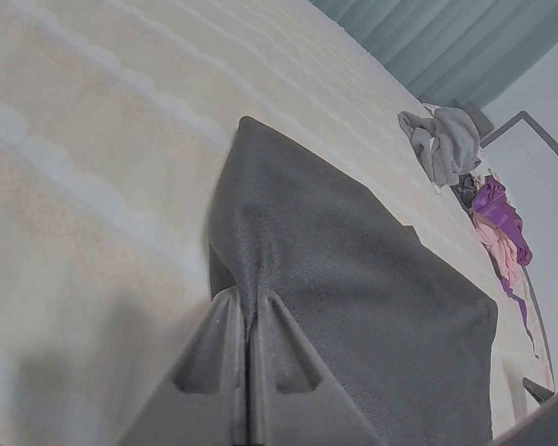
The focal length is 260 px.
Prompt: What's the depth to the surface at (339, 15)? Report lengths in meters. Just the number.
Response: 1.128

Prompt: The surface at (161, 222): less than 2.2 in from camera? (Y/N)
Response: N

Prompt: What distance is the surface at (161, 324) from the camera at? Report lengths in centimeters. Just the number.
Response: 9.1

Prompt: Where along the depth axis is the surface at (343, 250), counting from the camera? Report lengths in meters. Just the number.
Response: 0.160

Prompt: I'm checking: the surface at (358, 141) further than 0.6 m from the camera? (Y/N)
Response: N

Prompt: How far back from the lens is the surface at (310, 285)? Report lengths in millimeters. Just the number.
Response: 135

